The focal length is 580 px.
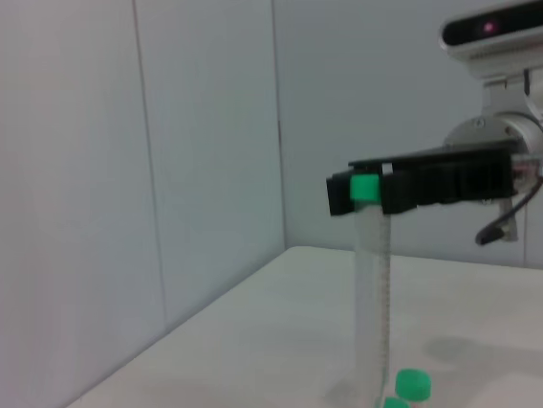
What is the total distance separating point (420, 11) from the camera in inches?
33.98

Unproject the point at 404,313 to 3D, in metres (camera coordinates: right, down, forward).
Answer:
(0.169, 0.139, 0.747)

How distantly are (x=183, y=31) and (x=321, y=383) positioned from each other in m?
0.43

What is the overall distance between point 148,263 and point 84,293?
0.11 m

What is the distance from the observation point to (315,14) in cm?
92.2

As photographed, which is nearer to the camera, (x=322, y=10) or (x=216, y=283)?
(x=216, y=283)

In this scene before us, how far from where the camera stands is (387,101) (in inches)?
36.01

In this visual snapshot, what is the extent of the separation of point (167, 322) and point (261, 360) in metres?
0.14

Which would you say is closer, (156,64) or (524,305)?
(156,64)

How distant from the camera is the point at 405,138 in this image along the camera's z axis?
3.015 ft

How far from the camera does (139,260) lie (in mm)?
648

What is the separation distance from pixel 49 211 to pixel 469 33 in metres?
0.38

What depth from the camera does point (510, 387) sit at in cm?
57.3

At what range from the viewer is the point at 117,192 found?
1.989 ft

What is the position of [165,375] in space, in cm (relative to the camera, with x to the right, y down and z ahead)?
(-11.0, 17.8, 60.6)

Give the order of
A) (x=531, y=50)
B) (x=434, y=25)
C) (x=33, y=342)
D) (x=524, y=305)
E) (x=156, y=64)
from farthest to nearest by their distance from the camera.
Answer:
(x=434, y=25) → (x=524, y=305) → (x=156, y=64) → (x=33, y=342) → (x=531, y=50)

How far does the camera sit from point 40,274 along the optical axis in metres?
0.52

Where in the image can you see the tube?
[373, 293]
